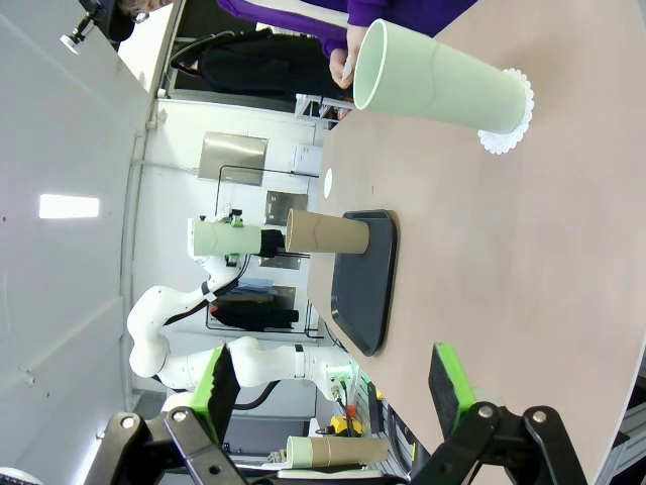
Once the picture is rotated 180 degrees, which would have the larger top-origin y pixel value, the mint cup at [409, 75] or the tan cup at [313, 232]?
the mint cup
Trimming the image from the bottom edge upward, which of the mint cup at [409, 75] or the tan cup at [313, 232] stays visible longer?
the mint cup
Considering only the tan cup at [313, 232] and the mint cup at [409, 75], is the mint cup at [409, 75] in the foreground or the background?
the foreground
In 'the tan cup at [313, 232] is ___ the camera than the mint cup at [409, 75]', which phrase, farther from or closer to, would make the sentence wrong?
closer to
